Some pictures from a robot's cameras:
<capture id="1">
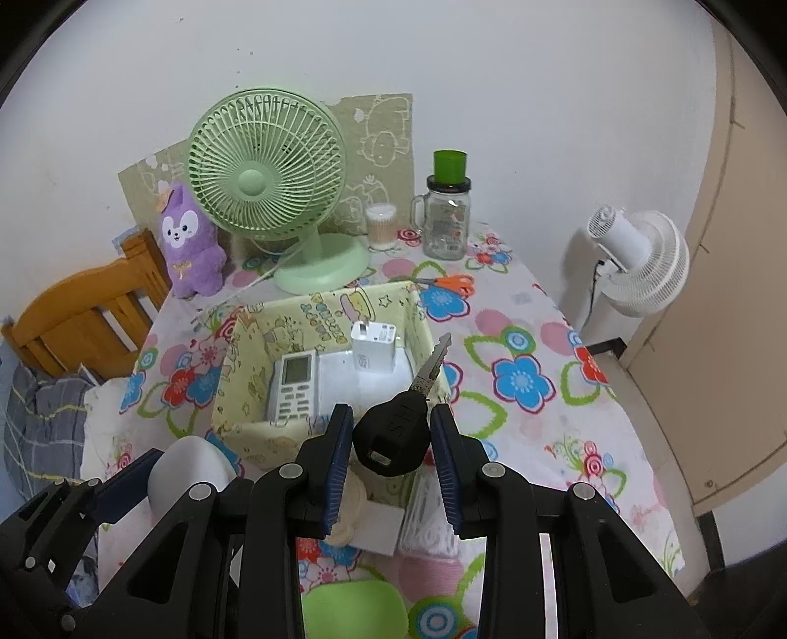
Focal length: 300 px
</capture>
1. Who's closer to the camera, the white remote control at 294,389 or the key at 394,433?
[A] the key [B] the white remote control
[A] the key
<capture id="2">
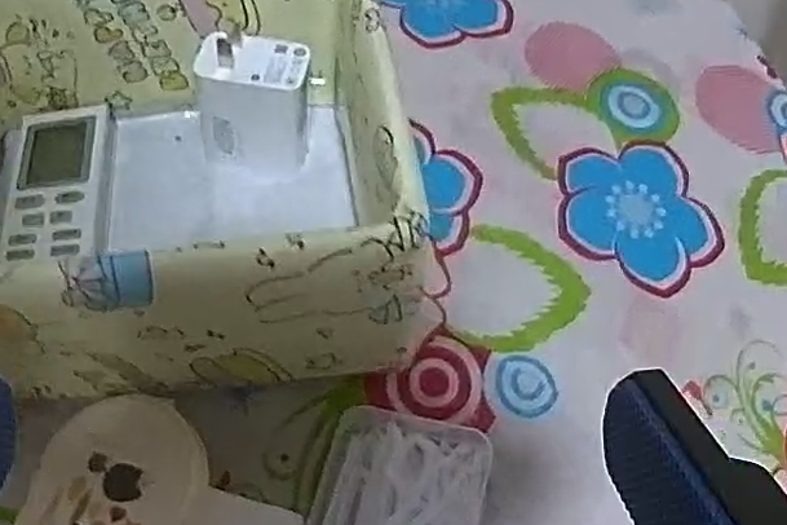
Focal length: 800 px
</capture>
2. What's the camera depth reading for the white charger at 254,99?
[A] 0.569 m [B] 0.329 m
[B] 0.329 m
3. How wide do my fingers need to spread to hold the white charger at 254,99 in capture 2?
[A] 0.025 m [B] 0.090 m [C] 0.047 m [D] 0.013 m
[C] 0.047 m
